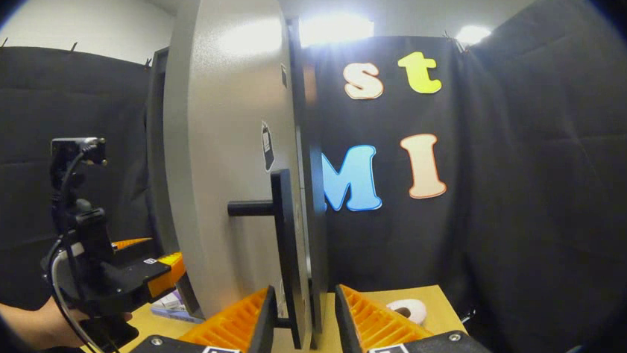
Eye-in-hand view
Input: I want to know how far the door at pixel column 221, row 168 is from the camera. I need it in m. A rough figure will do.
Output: Roughly 0.12 m
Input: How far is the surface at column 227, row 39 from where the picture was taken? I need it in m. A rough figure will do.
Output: Roughly 0.13 m
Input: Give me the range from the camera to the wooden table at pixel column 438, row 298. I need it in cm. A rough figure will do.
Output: Roughly 62 cm
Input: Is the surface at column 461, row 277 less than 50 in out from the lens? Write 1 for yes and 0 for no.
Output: 1
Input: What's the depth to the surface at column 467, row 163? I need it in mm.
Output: Roughly 768 mm
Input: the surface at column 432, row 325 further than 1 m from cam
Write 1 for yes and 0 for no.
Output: 0
